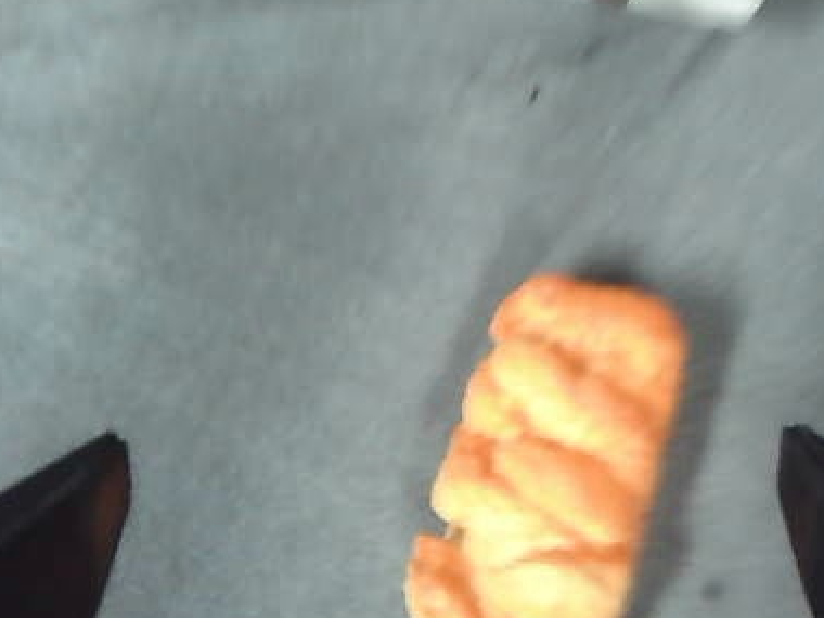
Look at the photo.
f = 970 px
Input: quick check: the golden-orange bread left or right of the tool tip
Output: right
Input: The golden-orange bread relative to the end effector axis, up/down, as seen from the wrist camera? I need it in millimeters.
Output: down: 82
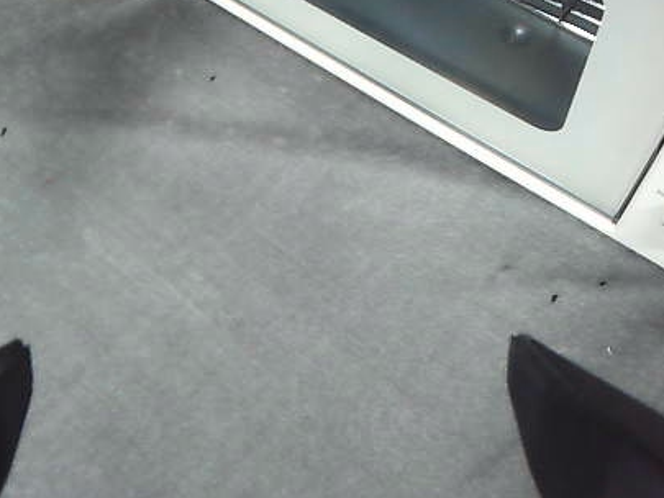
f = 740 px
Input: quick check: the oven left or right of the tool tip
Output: right
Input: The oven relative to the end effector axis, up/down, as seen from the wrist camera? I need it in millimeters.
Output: up: 3
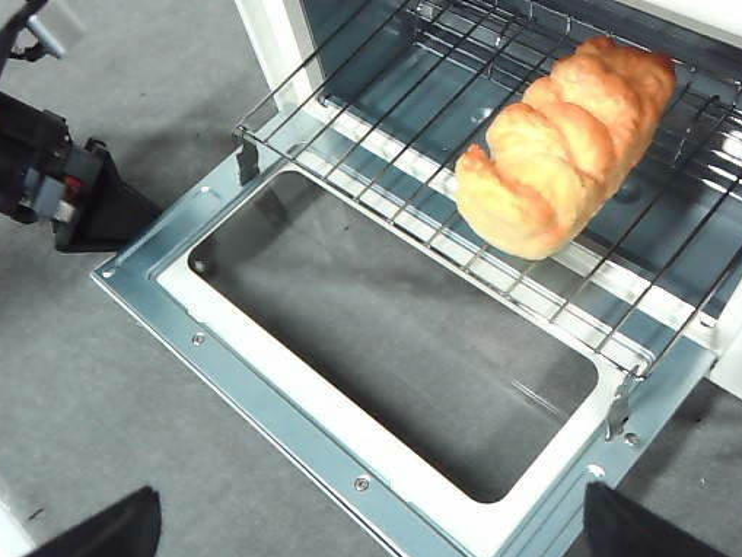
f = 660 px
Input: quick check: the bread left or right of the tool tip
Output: right
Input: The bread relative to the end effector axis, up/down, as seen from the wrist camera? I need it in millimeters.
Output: up: 53
